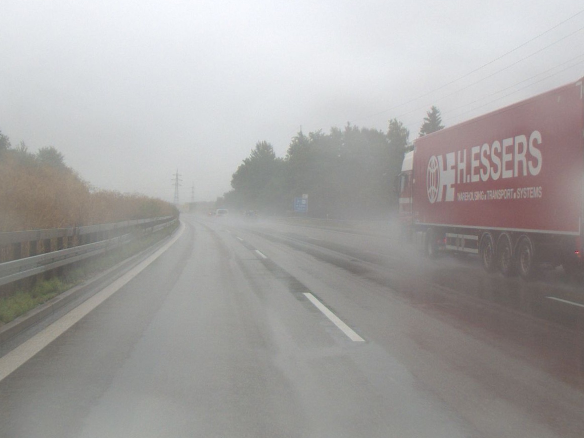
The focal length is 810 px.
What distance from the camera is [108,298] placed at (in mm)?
14302

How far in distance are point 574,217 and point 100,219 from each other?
13.7 meters

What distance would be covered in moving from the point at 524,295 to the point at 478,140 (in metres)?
7.93

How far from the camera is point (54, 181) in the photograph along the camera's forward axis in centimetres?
1890

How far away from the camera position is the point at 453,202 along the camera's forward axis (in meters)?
24.7

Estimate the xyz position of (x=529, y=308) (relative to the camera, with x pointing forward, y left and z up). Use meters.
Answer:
(15.39, -4.41, -1.59)

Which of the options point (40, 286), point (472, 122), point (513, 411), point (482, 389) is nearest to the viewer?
point (513, 411)

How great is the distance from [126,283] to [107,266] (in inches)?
148

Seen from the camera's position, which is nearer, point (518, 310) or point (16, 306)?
point (16, 306)

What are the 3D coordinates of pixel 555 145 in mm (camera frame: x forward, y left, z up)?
(15276, -4846, 1303)

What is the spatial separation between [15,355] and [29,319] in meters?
1.96

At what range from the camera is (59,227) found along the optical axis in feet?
66.9

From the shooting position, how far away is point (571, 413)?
6424 mm

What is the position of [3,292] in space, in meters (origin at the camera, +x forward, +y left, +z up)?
(12.79, 4.64, -1.13)

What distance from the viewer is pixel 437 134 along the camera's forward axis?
87.1 ft

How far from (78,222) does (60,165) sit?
1.79 meters

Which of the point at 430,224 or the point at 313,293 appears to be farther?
the point at 430,224

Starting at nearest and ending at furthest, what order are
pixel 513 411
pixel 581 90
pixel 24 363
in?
1. pixel 513 411
2. pixel 24 363
3. pixel 581 90

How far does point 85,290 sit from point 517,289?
26.3 feet

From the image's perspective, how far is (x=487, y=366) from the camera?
8.43 m

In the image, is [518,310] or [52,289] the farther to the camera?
[518,310]

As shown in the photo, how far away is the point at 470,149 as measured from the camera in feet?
75.9

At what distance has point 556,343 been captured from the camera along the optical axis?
15107 mm
